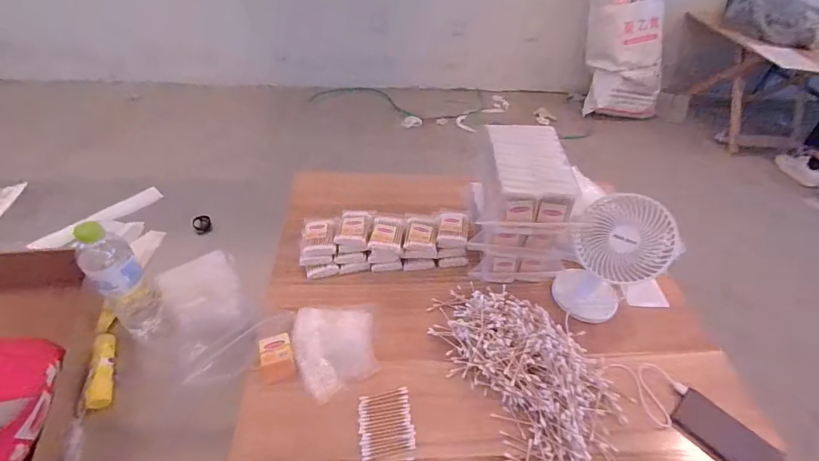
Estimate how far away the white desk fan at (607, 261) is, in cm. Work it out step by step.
Edge pixels: (555, 302), (664, 206)
Real size ≈ 23.8 cm
Size in the image = √((664 - 555)² + (302 - 206)²) = 145 px
Focal length ≈ 400 px
Depth = focal length × real size / size in the image = 400 × 23.8 / 145 = 65.7 cm
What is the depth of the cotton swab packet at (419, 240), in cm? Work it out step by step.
Edge pixels: (419, 217), (419, 258)
Real size ≈ 7.7 cm
Size in the image = 258 - 217 = 41 px
Depth = focal length × real size / size in the image = 400 × 7.7 / 41 = 75.1 cm
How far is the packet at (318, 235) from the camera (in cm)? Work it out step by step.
Edge pixels: (318, 219), (318, 256)
Real size ≈ 6.9 cm
Size in the image = 256 - 219 = 37 px
Depth = focal length × real size / size in the image = 400 × 6.9 / 37 = 74.6 cm
